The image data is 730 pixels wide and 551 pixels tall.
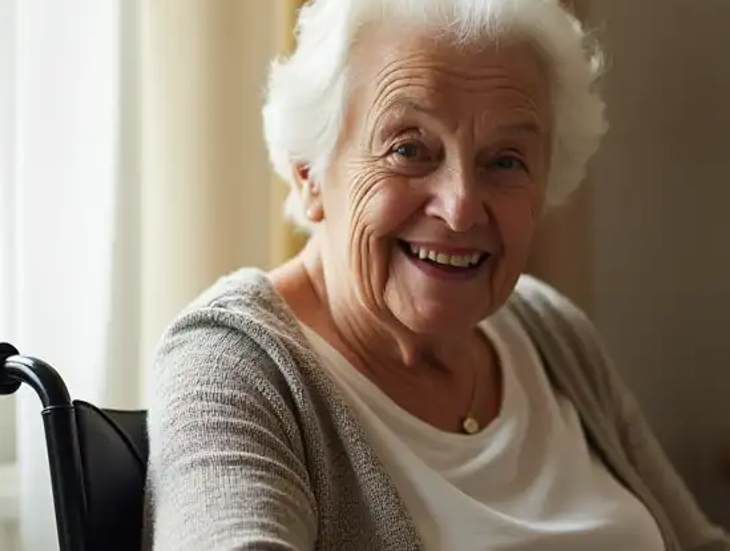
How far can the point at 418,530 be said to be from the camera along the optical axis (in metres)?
1.59

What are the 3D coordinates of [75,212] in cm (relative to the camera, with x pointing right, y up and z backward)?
(-32, 7, -213)

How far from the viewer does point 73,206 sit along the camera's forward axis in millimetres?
2130

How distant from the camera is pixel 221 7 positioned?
2.19 meters

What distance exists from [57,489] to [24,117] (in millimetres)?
688

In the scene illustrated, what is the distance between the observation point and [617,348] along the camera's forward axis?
3.12 metres

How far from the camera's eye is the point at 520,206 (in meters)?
1.70

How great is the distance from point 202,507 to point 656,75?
1.89 meters

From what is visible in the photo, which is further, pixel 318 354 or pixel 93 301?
pixel 93 301

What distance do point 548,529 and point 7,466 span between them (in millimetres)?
867

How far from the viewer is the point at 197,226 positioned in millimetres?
2185

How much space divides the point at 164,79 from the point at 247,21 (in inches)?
4.9

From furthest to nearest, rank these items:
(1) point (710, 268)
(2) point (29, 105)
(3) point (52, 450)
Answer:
1. (1) point (710, 268)
2. (2) point (29, 105)
3. (3) point (52, 450)

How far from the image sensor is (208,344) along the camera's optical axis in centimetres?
159

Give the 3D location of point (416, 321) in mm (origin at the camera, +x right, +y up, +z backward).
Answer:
(46, -40, -1671)

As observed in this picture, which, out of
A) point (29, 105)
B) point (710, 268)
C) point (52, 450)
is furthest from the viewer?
point (710, 268)

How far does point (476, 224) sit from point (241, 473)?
34cm

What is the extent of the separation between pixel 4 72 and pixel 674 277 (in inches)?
54.6

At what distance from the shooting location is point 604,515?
172cm

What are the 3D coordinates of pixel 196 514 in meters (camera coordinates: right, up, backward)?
(-0.13, -0.18, -1.43)

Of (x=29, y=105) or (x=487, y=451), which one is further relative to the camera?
(x=29, y=105)

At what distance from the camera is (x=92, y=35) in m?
2.12
